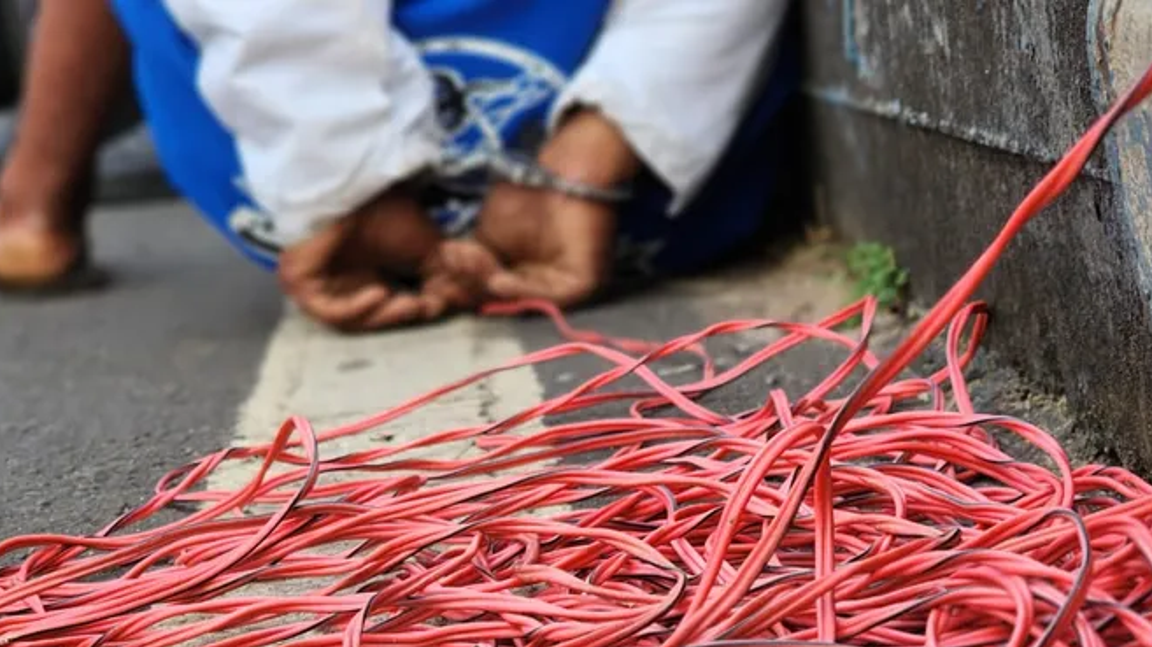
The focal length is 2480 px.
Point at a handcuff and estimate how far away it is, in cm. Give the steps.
Position in the image: (549, 179)
Edges: (484, 162), (630, 199)
Size in pixels = √((630 − 484)² + (199 − 162)²) = 151 px
Real size ≈ 8.5 cm
Distance = focal length × real size ÷ size in pixels = 2480 × 8.5 ÷ 151 = 139.6 cm
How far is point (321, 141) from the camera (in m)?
1.363
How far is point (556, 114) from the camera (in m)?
1.412
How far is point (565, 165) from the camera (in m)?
1.398
